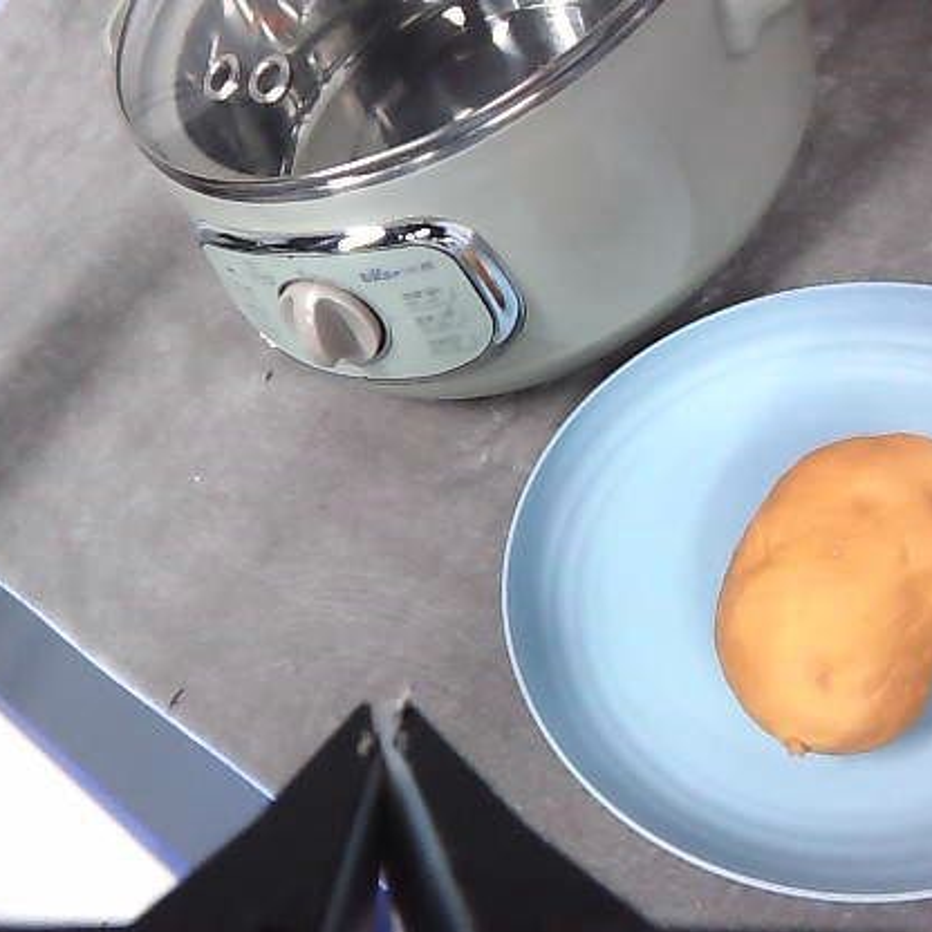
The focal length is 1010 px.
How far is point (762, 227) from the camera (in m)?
0.394
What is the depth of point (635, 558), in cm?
35.2
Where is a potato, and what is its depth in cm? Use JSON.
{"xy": [843, 588], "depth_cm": 26.5}
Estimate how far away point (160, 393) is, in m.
0.504
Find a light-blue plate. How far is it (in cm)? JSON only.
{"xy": [614, 563], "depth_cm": 35.4}
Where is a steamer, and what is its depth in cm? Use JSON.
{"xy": [637, 202], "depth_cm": 32.2}
